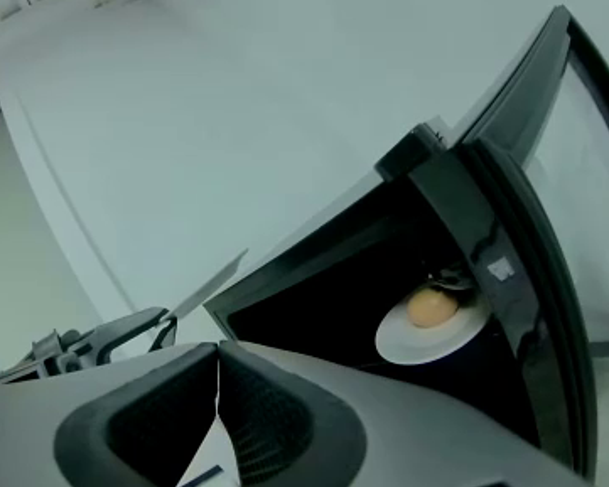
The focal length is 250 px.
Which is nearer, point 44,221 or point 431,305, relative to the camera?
point 431,305

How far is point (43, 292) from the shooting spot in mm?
633

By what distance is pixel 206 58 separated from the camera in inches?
36.89

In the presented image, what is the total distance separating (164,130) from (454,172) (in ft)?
3.240

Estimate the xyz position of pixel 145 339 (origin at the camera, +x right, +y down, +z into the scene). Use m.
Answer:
(-0.460, 0.308, 0.652)

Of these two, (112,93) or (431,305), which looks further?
(112,93)

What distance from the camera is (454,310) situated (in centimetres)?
27.5

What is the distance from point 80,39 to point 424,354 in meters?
1.739

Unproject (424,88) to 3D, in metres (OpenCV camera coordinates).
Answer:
(0.377, -0.437, 0.683)

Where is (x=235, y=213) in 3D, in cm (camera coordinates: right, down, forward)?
(-23.2, -10.3, 84.3)

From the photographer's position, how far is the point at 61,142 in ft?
2.087

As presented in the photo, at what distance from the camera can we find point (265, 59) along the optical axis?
91.5cm

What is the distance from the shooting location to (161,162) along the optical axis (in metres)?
0.777

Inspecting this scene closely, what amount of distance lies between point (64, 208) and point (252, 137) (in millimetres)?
750

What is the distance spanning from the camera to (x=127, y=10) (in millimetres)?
848

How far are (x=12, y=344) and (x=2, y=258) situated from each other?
0.366m

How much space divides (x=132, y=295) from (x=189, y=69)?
98.2 centimetres

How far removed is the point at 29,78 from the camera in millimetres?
590

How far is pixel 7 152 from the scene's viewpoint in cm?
61.7

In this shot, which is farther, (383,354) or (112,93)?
(112,93)

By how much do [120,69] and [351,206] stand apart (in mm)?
1250
